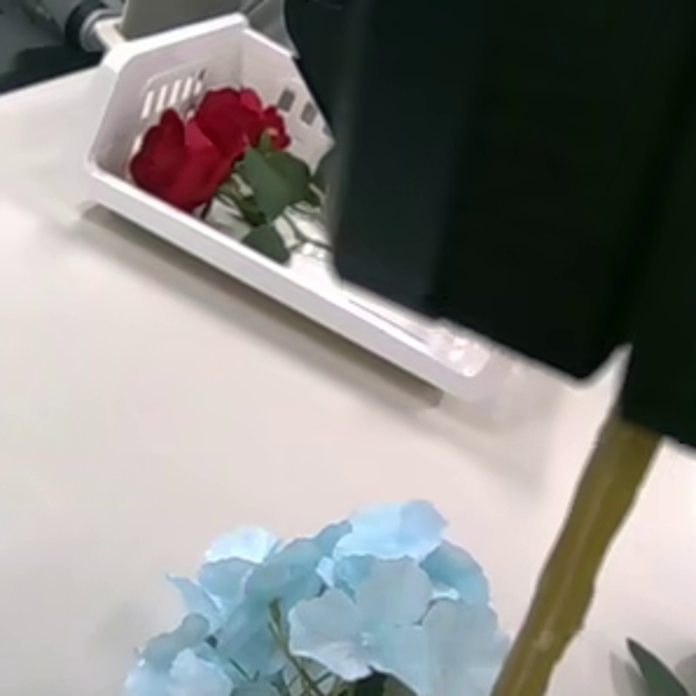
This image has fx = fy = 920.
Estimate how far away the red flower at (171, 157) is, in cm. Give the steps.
Real span ≈ 6.5 cm
Opposite edges: (144, 142), (219, 184)
Apparent span = √((219 - 144)² + (184 - 142)²) = 86 px
Depth = focal length × real span / apparent span = 920 × 6.5 / 86 = 69.5 cm
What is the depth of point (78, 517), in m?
0.453
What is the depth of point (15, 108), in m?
0.774
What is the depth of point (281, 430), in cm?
58.2
